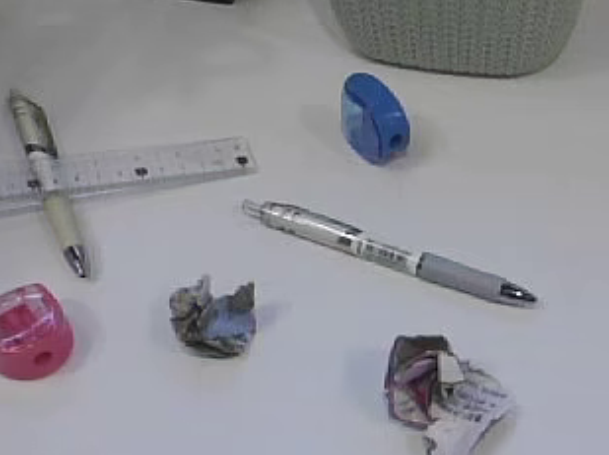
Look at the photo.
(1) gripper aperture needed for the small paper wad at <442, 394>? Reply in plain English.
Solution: My estimate is 34 mm.
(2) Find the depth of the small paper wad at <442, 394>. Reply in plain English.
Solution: Approximately 388 mm.
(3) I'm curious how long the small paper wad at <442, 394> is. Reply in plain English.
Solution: around 48 mm
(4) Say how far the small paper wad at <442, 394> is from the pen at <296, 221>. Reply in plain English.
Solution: About 126 mm, straight-line.
